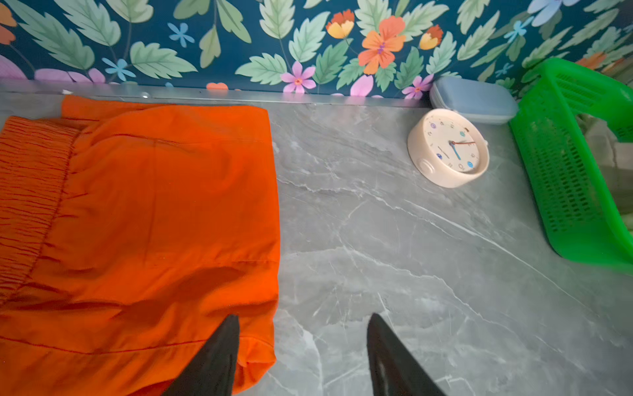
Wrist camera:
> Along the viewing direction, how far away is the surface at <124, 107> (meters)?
around 0.28 m
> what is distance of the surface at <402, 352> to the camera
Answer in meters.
around 0.07 m
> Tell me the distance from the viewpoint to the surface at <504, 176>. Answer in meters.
around 0.41 m
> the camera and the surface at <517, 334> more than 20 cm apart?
yep
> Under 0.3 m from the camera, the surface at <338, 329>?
yep
